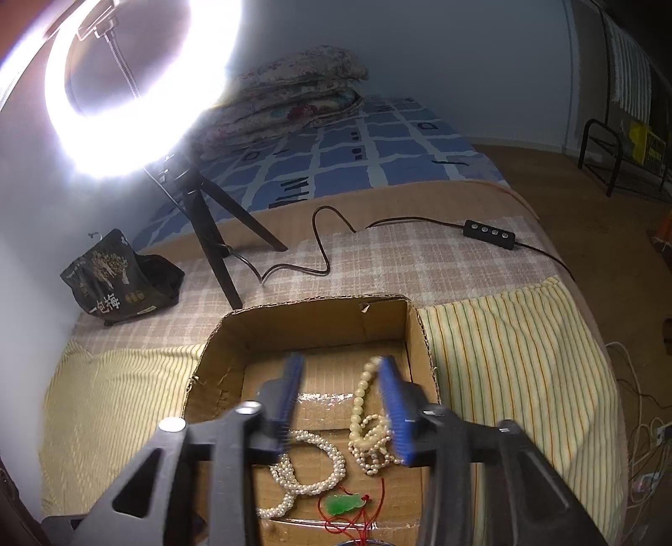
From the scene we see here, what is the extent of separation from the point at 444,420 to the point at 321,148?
29.20 inches

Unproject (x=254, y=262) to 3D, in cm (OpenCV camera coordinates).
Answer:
(-11.9, -4.2, 35.4)

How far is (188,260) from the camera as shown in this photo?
1.328 feet

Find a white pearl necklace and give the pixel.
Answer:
(315, 462)

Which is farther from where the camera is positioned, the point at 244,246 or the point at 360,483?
the point at 244,246

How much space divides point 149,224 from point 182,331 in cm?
61.3

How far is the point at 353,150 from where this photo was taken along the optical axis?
595mm

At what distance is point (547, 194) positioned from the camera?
845 mm

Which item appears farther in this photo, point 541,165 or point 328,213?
point 541,165

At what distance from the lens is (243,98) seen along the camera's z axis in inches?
28.11

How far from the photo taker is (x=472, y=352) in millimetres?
201

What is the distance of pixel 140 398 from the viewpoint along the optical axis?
242 mm

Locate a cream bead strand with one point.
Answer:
(370, 437)

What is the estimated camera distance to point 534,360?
175 millimetres

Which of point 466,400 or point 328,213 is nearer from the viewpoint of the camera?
point 466,400

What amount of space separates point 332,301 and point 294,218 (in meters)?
0.250

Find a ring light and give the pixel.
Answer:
(139, 84)

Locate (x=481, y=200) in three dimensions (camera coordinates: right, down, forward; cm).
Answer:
(22.4, -14.1, 34.0)

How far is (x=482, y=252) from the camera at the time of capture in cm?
27.5

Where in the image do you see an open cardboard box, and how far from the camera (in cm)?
(319, 319), 20.9 cm

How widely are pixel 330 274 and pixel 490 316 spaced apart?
184mm
